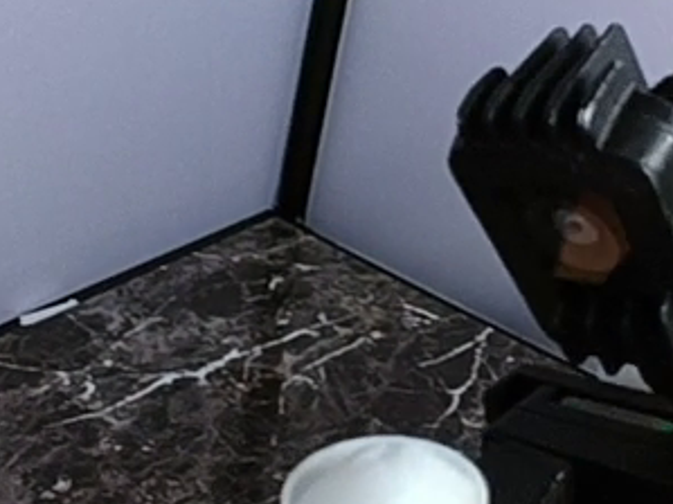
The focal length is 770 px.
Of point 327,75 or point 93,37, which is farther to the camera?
point 327,75

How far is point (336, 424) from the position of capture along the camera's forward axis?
0.63m

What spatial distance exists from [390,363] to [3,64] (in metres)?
0.43

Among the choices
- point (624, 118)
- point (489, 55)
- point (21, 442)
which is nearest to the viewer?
point (624, 118)

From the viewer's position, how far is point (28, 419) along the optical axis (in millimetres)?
564

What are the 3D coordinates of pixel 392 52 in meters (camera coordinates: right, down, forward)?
(0.064, -0.226, 0.860)

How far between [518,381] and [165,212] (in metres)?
0.68

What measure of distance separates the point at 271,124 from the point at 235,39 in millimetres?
141

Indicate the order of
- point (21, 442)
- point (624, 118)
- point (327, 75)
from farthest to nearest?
point (327, 75) → point (21, 442) → point (624, 118)

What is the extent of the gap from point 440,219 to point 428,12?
23.8 cm

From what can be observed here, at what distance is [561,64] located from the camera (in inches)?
4.09

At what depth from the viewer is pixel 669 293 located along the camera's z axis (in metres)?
0.10

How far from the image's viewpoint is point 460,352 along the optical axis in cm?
75.2

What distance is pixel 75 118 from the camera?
25.94 inches

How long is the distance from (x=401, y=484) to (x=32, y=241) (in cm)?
66.8

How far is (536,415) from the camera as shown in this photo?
0.16 m

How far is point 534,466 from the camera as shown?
145 millimetres

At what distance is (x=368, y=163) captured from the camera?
93.0 centimetres

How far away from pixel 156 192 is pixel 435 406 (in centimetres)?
35.8

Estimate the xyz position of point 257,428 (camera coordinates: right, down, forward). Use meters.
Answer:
(-0.064, 0.143, 0.613)

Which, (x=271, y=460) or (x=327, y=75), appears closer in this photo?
(x=271, y=460)

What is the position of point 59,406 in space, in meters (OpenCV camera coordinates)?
(-0.221, 0.125, 0.586)

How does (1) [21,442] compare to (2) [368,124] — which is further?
(2) [368,124]
